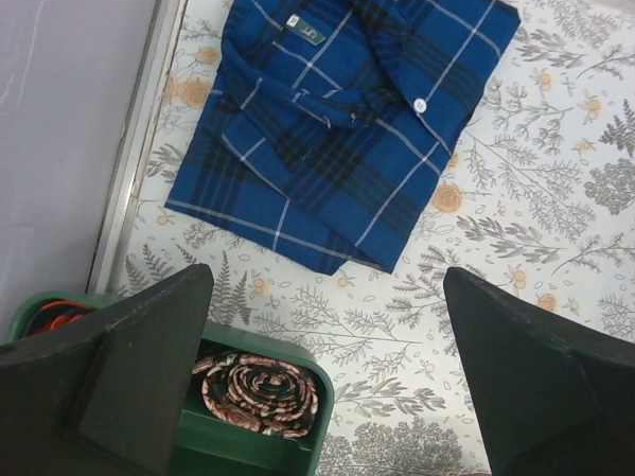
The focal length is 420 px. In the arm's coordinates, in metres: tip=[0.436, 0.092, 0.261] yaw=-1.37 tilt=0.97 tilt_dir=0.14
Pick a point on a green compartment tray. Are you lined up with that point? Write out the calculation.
Green compartment tray: pixel (210, 446)
Where the gripper would land if it went straight down: (305, 268)
Error right in the image ≈ -0.083 m
Error up in the image ≈ -0.163 m
Image right, in the arm's axes = (cos(yaw), sin(yaw)) = (cos(-1.37), sin(-1.37)) = (0.199, -0.980)
Image up, in the arm's axes = (-sin(yaw), cos(yaw)) = (0.980, 0.199)
Move = error right · image right + error up · image up = -0.083 · (0.199, -0.980) + (-0.163) · (0.980, 0.199) = (-0.176, 0.049) m
New position = tip + move = (0.436, 0.092) + (-0.176, 0.049) = (0.260, 0.141) m
Length of the move = √((-0.176)² + 0.049²) = 0.183 m
Lined up (within 0.02 m)? 0.183 ≥ 0.02, so no
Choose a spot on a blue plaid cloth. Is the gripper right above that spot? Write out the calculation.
Blue plaid cloth: pixel (331, 123)
Where the gripper would land if it went straight down: (305, 268)
Error right in the image ≈ 0.018 m
Error up in the image ≈ 0.121 m
Image right, in the arm's axes = (cos(yaw), sin(yaw)) = (cos(-1.37), sin(-1.37)) = (0.199, -0.980)
Image up, in the arm's axes = (-sin(yaw), cos(yaw)) = (0.980, 0.199)
Move = error right · image right + error up · image up = 0.018 · (0.199, -0.980) + 0.121 · (0.980, 0.199) = (0.122, 0.006) m
New position = tip + move = (0.436, 0.092) + (0.122, 0.006) = (0.558, 0.098) m
Length of the move = √(0.122² + 0.006²) = 0.122 m
Lined up (within 0.02 m)? 0.122 ≥ 0.02, so no
